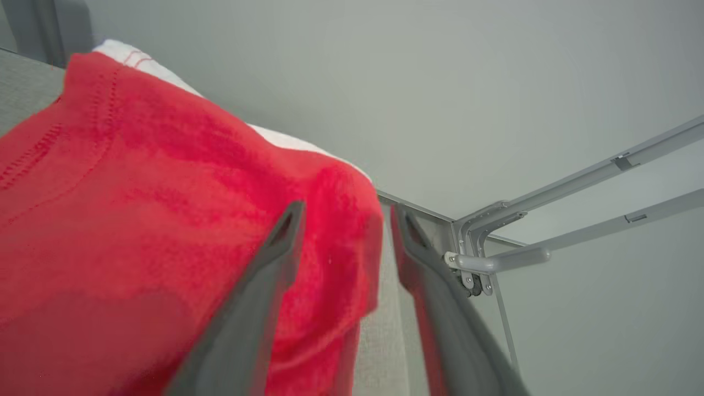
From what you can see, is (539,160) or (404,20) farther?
(539,160)

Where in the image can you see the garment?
[138, 193]

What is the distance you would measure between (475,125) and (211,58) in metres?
0.496

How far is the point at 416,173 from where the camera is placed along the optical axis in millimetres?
678

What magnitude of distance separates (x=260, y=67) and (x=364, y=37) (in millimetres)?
173

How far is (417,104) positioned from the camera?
19.84 inches

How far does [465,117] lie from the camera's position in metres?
0.528

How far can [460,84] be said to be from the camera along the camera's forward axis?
0.466 meters

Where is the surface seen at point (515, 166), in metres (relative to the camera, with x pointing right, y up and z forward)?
(0.409, 0.066, 0.661)

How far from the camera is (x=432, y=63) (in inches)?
17.03

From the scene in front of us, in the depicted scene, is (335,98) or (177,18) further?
(335,98)

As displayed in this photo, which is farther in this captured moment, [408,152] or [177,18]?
[408,152]

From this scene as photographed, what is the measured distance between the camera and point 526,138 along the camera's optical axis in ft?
1.897

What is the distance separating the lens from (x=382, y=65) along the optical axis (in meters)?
0.437

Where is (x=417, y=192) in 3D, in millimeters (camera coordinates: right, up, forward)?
(186, 4, 750)

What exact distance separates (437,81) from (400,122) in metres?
0.106

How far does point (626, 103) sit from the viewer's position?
1.629 ft

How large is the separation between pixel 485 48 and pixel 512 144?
264 millimetres

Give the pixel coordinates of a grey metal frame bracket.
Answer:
[495,258]
